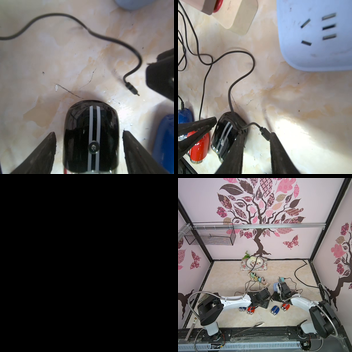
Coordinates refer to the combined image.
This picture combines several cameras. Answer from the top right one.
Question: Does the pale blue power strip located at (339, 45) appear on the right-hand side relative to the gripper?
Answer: Yes.

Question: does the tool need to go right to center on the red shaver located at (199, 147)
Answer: No.

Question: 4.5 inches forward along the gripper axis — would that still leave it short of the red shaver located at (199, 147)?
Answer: No.

